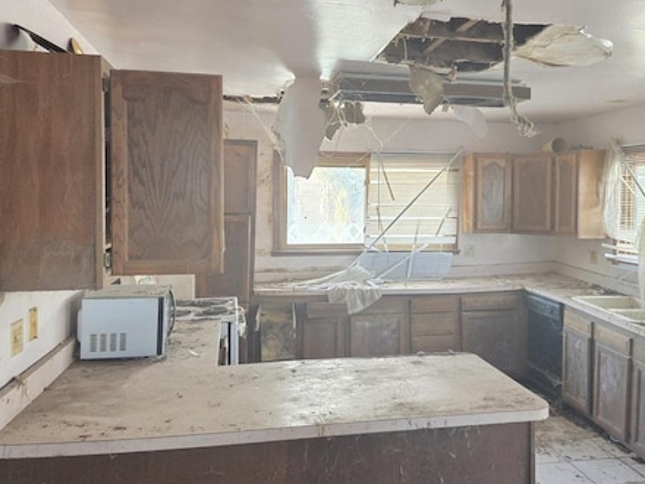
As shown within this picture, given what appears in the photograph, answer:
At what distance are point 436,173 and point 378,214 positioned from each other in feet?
2.11

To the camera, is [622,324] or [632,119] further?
[632,119]

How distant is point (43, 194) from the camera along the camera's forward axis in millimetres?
1765

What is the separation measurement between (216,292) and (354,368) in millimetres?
2187

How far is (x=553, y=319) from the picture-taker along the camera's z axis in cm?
423

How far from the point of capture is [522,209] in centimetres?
477

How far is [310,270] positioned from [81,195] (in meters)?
3.24

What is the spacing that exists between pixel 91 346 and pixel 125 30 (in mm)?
1328

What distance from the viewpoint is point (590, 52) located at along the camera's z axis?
2.45 metres

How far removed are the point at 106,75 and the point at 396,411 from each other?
4.65 ft

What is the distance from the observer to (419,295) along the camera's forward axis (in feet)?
14.9

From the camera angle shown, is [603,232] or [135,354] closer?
[135,354]

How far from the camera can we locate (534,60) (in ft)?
8.67

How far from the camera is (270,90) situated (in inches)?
147

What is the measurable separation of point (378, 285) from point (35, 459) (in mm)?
3183

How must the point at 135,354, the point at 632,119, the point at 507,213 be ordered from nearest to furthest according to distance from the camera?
the point at 135,354, the point at 632,119, the point at 507,213

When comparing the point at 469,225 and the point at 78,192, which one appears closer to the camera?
the point at 78,192

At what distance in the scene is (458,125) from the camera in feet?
16.5

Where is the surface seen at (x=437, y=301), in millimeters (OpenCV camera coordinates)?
(934, 476, 4551)

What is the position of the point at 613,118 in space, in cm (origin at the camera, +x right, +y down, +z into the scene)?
(229, -98, 424)

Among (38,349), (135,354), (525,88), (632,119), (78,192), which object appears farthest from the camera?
(632,119)

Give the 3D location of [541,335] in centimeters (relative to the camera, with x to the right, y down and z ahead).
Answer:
(176, 74, 445)

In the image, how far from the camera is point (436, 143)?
5031 millimetres
